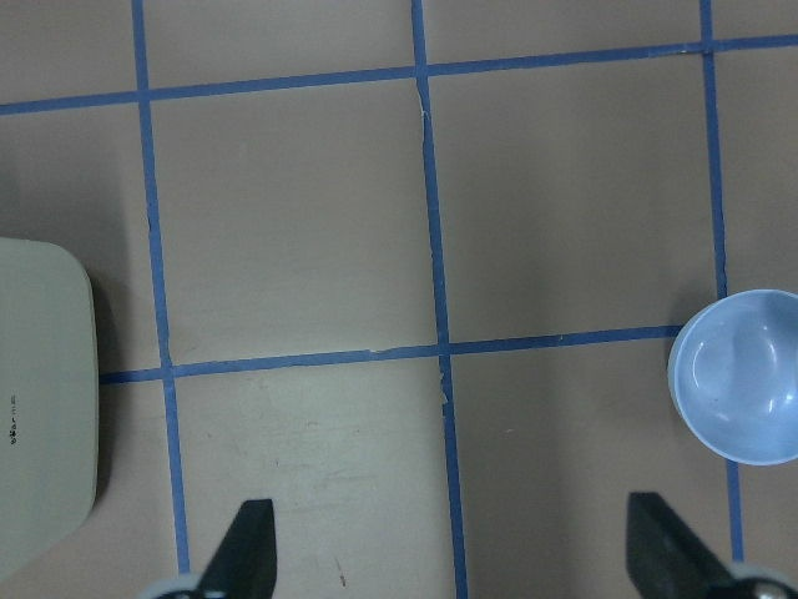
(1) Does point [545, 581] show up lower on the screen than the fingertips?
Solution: Yes.
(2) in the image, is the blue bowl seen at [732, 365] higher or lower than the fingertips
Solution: In the image, the blue bowl seen at [732, 365] appears higher than the fingertips.
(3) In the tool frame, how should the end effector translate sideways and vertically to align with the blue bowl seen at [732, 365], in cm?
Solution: Go 26.3 cm to the right and 3.3 cm down.
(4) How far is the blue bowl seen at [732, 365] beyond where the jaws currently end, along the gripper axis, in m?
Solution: I'd say 0.327 m.
